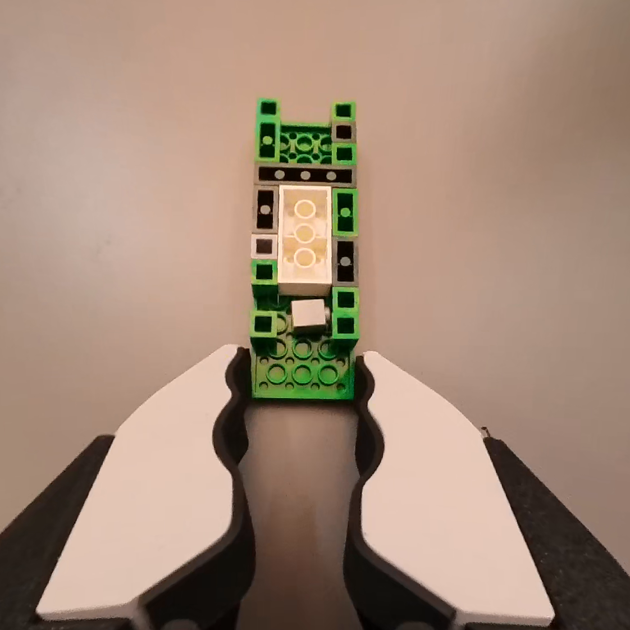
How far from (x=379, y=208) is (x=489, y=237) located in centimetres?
4.0

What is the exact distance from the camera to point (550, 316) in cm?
15.8

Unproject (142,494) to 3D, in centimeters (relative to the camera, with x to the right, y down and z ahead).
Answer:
(-3.0, 3.2, 7.4)

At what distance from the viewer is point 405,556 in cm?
6.4

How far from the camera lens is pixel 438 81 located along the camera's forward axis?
0.618 ft

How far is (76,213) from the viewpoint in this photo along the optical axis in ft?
0.523

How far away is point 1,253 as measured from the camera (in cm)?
15.3

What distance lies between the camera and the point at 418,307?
0.156 m

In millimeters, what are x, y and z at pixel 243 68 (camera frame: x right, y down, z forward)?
(-27, -87, 184)

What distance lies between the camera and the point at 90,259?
154 millimetres

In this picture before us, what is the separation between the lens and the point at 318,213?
0.145 meters

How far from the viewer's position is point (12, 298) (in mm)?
147

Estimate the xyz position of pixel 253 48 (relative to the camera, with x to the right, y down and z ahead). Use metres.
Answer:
(-0.023, -0.096, 0.188)
